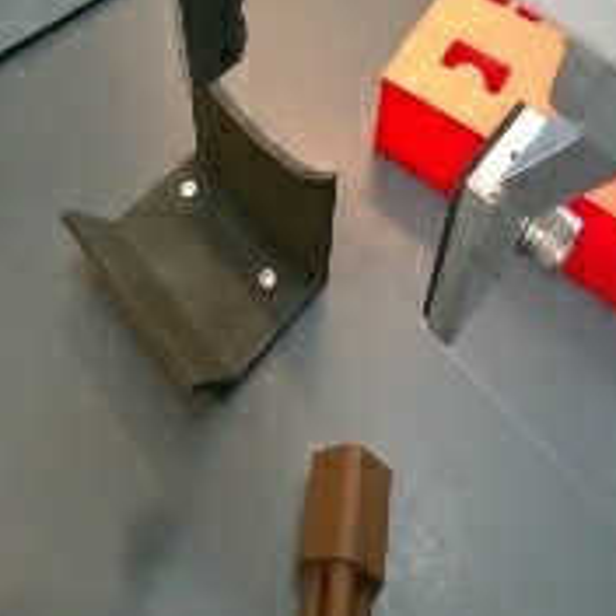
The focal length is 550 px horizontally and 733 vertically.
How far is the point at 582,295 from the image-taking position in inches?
13.62

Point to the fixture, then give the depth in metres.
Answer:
(211, 264), 0.336 metres

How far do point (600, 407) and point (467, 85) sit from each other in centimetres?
16.7

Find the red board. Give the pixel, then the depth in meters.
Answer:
(460, 103), 0.343 meters

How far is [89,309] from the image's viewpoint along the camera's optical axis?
0.327 m

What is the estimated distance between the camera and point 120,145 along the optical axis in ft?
1.260

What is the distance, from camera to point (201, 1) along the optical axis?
158 mm

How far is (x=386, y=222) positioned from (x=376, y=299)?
0.048 m

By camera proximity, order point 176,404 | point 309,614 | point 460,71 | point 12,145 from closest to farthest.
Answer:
point 309,614 → point 176,404 → point 460,71 → point 12,145

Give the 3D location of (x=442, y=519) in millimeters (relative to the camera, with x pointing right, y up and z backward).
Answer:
(69, -81, -285)

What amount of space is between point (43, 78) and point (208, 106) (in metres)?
0.166

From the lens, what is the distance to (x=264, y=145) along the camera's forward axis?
0.312 meters

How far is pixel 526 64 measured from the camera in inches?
14.20

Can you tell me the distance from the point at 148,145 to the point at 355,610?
27.0 cm

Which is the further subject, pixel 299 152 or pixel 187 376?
pixel 299 152

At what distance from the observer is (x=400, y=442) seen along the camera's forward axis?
0.989ft

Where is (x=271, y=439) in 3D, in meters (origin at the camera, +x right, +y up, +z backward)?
(-0.020, -0.053, -0.299)

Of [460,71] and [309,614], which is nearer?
[309,614]

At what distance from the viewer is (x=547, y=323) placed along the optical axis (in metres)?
0.336
